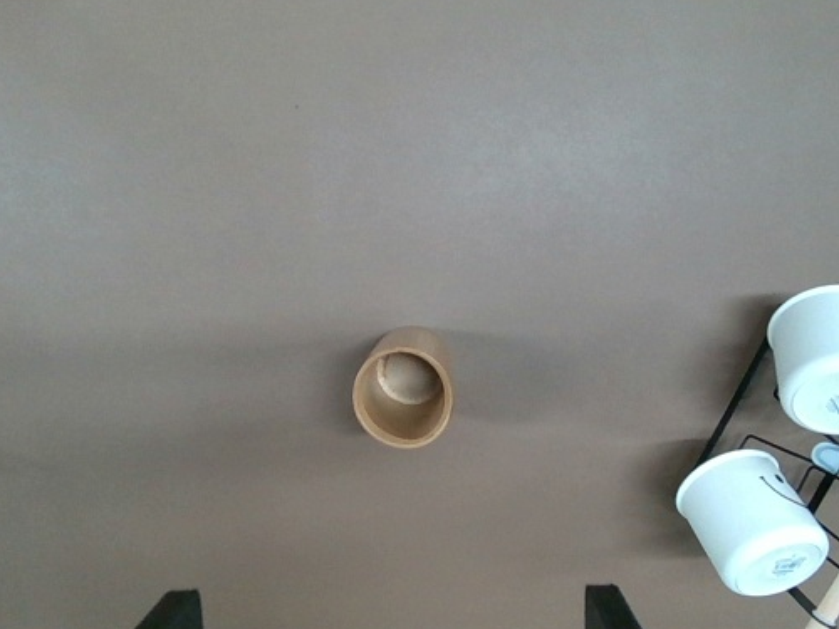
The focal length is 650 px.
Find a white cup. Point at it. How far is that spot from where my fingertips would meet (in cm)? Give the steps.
Where the fingertips would meet: pixel (397, 596), depth: about 16.4 cm
White cup: pixel (762, 540), depth: about 49.1 cm
Ahead = object depth - fingertip depth = 49.1 - 16.4 = 32.7 cm
Right of the fingertips: about 25.6 cm
Down from the fingertips: about 7.8 cm
Distance = sqrt(ahead^2 + right^2 + down^2) = sqrt(32.7^2 + 25.6^2 + 7.8^2) = 42.3 cm
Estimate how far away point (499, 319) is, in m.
0.62
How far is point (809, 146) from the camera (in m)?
0.58
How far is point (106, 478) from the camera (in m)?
0.66
